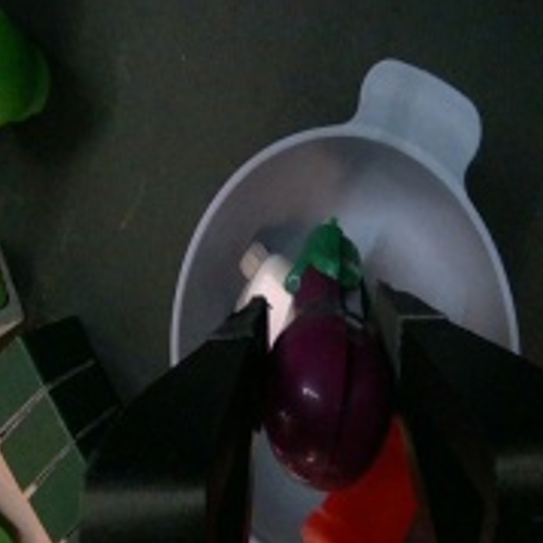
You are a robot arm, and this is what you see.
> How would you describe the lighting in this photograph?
The lighting is dim, leaving much of the scene dark.
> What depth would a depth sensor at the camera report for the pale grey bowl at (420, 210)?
Approximately 17.3 cm
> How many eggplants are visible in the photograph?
One eggplant
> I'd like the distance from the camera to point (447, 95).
Approximately 14.0 cm
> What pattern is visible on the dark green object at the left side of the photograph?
It has a grid of squares divided by pale lines.
